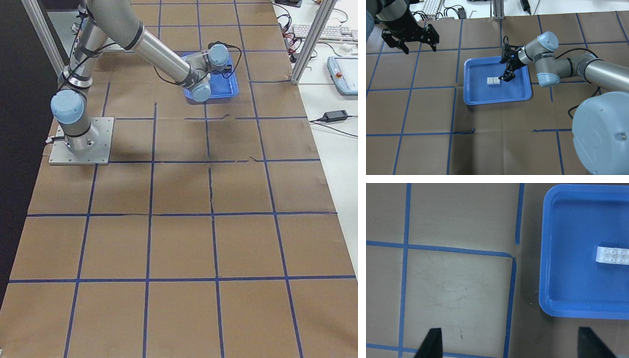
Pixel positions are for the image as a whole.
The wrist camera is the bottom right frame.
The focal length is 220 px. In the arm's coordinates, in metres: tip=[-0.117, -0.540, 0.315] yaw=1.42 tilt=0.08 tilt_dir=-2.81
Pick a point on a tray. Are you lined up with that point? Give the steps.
Tray: at (552, 304)
Where the gripper would land: (506, 269)
Error right in the image ≈ 0.096 m
Error up in the image ≈ -0.073 m
Image right, in the arm's axes = (cos(yaw), sin(yaw)) = (cos(1.42), sin(1.42)) = (0.150, 0.989)
Image up, in the arm's axes = (-sin(yaw), cos(yaw)) = (-0.989, 0.150)
Move = error right × image right + error up × image up = 0.096 × (0.150, 0.989) + (-0.073) × (-0.989, 0.150) = (0.087, 0.084) m
Target = tip + move = (-0.117, -0.540) + (0.087, 0.084) = (-0.030, -0.456) m
Distance to move = √(0.087² + 0.084²) = 0.121 m
Lined up (within 0.02 m)? 0.121 ≥ 0.02, so no
